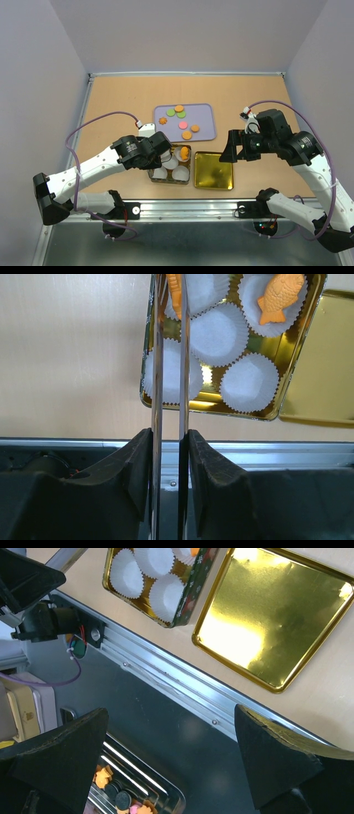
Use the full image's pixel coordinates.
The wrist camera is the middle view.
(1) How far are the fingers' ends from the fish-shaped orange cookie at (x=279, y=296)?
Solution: About 19.5 cm
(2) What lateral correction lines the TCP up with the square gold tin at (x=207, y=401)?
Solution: Right: 4.3 cm
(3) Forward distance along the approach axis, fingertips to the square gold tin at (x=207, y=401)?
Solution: About 10.2 cm
